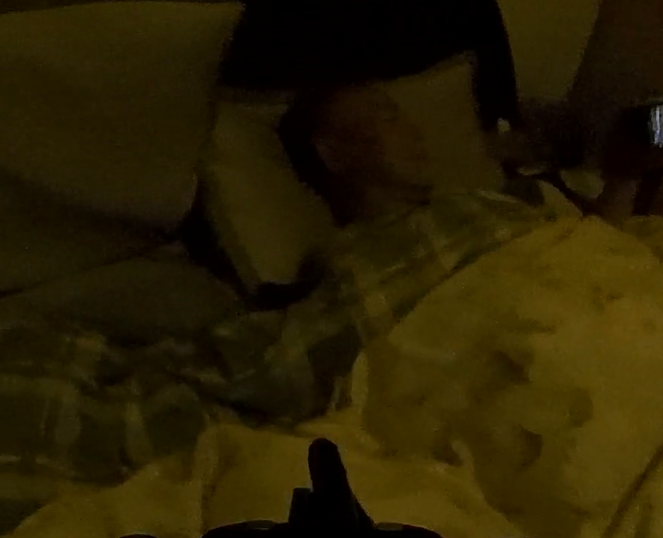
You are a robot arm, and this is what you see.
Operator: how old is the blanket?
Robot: can't tell from the photo
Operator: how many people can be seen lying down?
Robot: there is one person lying down.
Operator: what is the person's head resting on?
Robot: the person's head is resting on a pale pillow.
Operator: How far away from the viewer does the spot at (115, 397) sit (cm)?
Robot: 44.6 centimeters
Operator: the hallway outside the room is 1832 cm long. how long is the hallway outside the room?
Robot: 1832 cm
